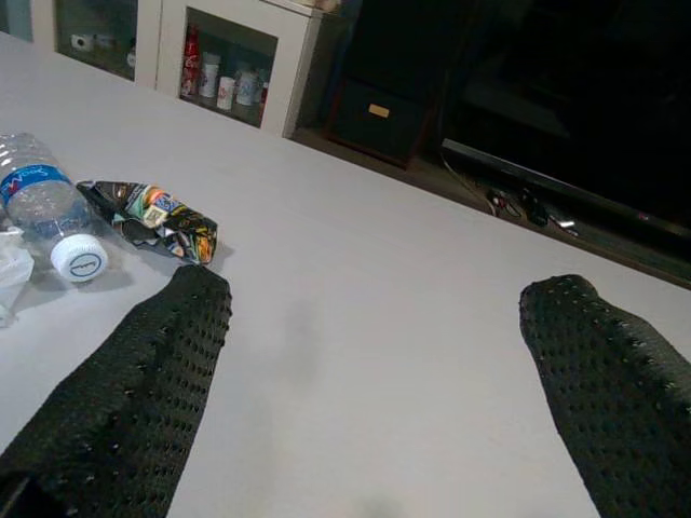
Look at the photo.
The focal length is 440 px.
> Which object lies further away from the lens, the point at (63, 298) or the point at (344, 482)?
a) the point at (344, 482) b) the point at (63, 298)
b
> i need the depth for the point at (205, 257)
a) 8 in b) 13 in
b
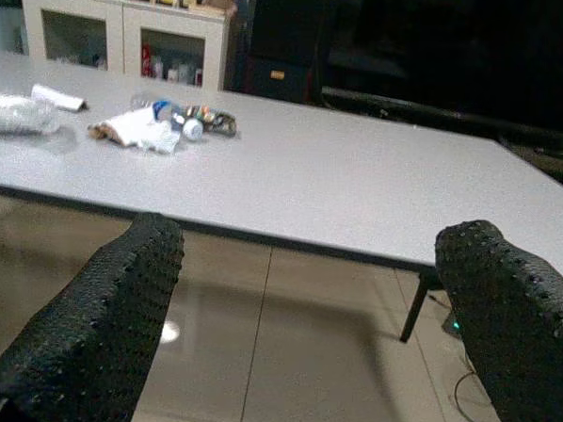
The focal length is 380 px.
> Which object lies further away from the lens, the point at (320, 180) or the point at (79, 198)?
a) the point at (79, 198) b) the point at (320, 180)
b
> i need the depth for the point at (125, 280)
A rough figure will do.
3 in
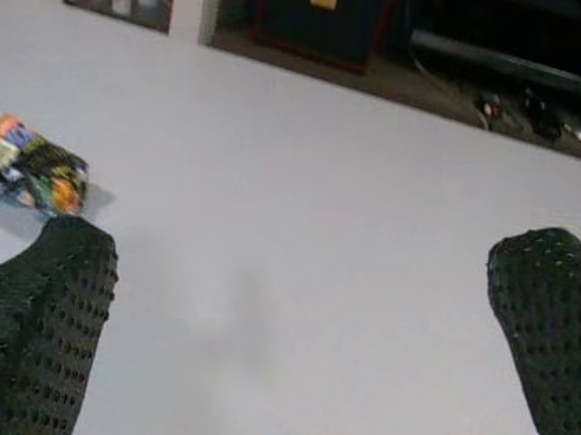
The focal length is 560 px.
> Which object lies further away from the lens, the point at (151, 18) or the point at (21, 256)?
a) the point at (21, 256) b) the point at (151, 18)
b
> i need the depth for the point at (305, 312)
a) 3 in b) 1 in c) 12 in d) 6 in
c
